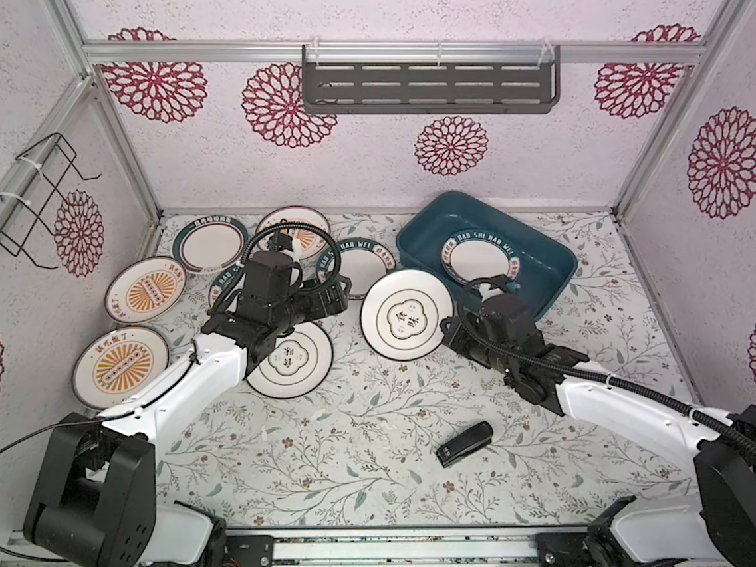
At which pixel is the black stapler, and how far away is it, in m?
(484, 431), 0.849 m
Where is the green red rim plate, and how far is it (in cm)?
(205, 244), 117.0 cm
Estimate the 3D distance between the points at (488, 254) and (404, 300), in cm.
31.2
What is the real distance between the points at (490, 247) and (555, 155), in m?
0.270
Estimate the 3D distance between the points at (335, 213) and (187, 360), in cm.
74.4
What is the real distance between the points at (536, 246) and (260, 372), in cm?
65.9
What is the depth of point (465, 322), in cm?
78.1
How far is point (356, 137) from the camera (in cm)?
113.3
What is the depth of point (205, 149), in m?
1.145
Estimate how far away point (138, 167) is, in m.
1.161
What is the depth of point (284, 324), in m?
0.718
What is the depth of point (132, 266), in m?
1.128
